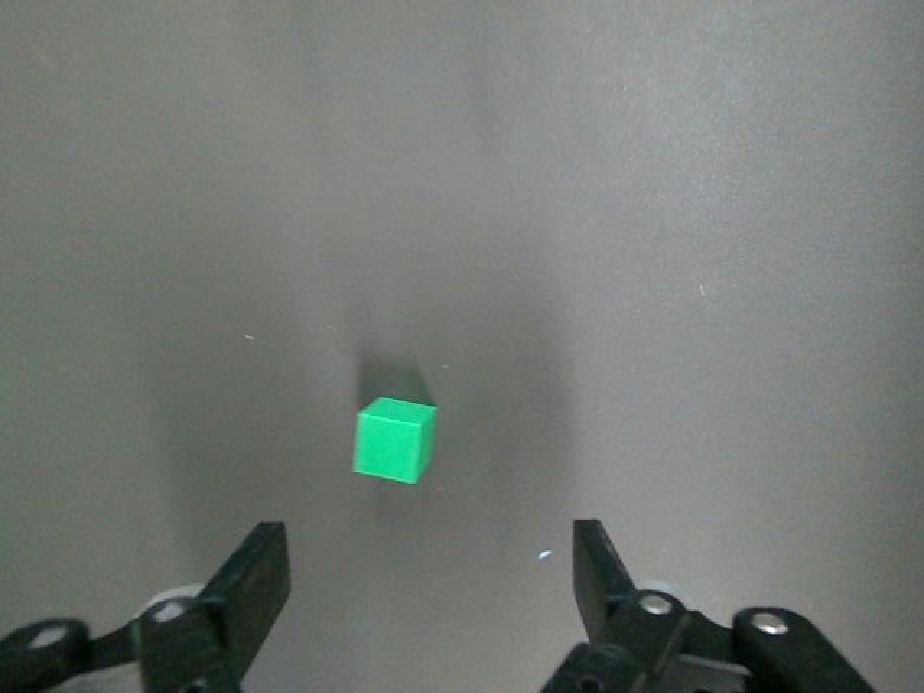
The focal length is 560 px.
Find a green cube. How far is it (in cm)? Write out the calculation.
Position in the image: (393, 426)
Opposite edges: (387, 478), (400, 400)
Size in pixels = √((400 - 387)² + (478 - 400)²) = 79 px
True size ≈ 4.6 cm
Distance = focal length · true size / size in pixels = 560 · 4.6 / 79 = 32.6 cm
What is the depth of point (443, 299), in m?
0.32
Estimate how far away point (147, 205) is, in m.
0.34
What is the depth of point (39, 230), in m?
0.36
